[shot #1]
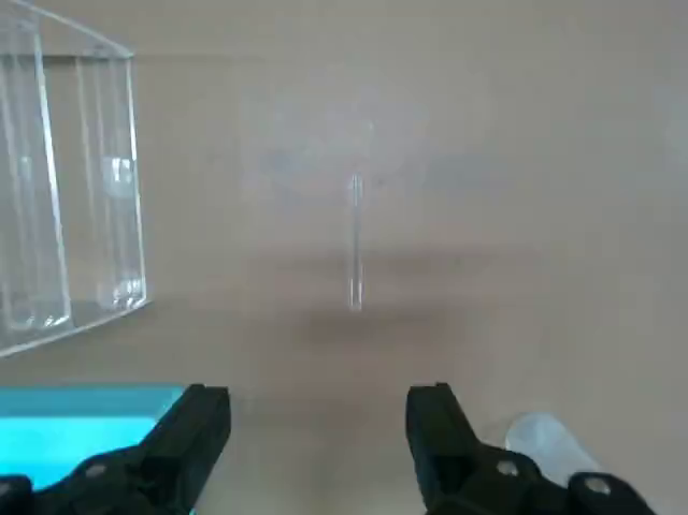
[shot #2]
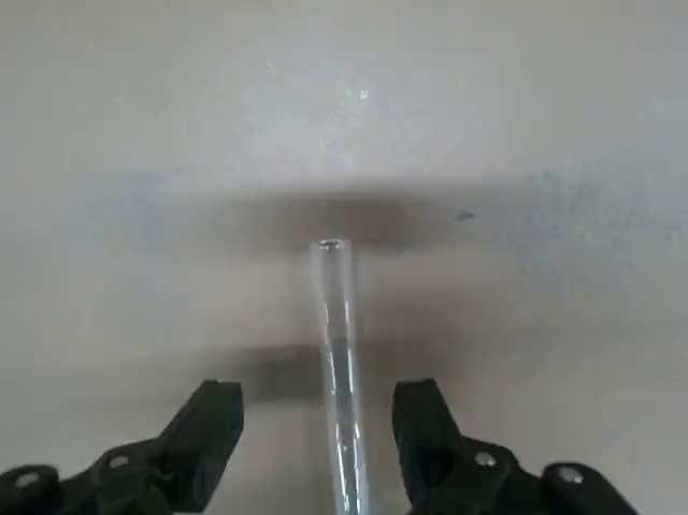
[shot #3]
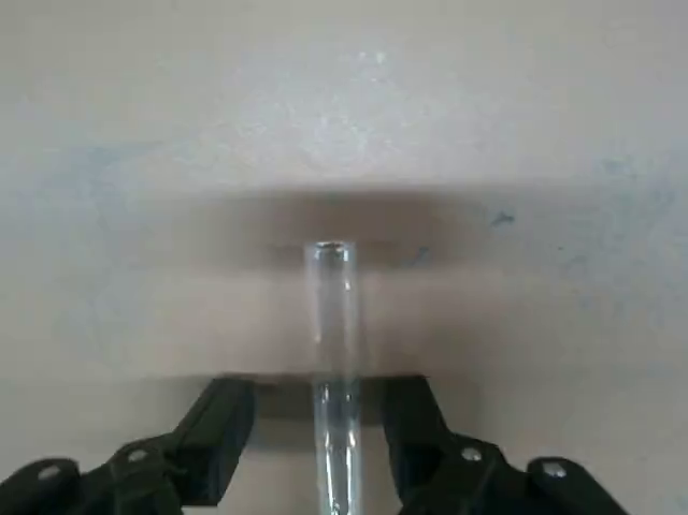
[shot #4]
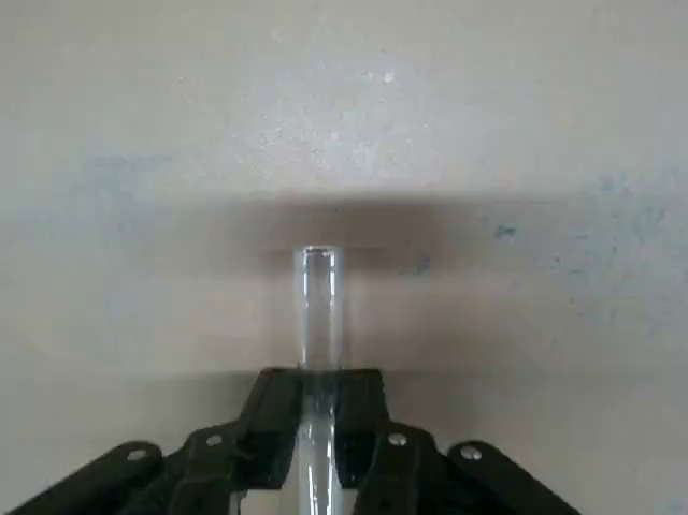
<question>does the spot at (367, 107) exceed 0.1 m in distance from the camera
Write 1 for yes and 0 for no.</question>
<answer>1</answer>
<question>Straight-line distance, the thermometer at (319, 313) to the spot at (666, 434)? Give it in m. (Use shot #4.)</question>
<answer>0.147 m</answer>
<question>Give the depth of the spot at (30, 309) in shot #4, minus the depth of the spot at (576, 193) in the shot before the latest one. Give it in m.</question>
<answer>0.026 m</answer>
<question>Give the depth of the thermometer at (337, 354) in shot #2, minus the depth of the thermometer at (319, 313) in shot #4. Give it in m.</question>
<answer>0.039 m</answer>
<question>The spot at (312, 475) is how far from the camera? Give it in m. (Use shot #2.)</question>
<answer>0.216 m</answer>
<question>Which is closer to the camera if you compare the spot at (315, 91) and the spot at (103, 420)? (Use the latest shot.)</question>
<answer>The spot at (315, 91)</answer>
